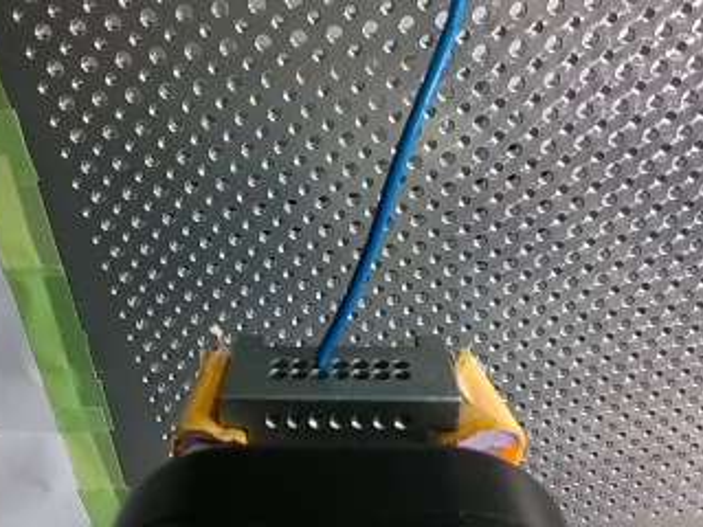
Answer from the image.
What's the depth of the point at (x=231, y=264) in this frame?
17.5in
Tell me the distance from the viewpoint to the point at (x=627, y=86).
15.4in
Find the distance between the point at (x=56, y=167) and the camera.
16.0in
